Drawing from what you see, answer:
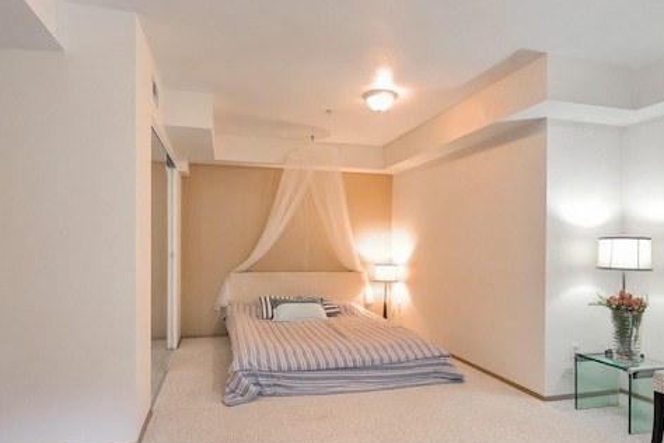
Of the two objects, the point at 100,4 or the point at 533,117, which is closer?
the point at 100,4

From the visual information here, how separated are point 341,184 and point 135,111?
9.27ft

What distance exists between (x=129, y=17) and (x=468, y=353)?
154 inches

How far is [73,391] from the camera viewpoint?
7.61ft

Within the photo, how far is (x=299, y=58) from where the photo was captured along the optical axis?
307 centimetres

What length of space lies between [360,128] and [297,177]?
3.01 ft

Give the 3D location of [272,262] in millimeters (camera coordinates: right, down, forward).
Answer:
(-790, 561, 5644)

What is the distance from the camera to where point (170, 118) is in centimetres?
365

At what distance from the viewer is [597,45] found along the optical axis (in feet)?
9.31

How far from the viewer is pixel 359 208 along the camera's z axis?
19.5 ft

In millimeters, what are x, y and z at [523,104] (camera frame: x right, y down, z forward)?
(1389, -841, 3119)

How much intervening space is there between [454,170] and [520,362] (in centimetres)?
204

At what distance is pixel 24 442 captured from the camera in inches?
88.8

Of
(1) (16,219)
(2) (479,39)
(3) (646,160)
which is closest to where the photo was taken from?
(1) (16,219)

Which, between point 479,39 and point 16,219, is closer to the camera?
point 16,219

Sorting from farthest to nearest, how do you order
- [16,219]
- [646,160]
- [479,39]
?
1. [646,160]
2. [479,39]
3. [16,219]

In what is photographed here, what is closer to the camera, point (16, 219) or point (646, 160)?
point (16, 219)

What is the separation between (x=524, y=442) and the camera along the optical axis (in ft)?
8.20

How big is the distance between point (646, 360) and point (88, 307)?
369 cm

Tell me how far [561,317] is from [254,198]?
3.83m

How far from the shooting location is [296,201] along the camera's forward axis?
5044mm

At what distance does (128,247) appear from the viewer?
2427 mm

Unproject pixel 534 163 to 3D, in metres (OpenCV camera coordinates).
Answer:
(1.62, -0.46, 3.42)
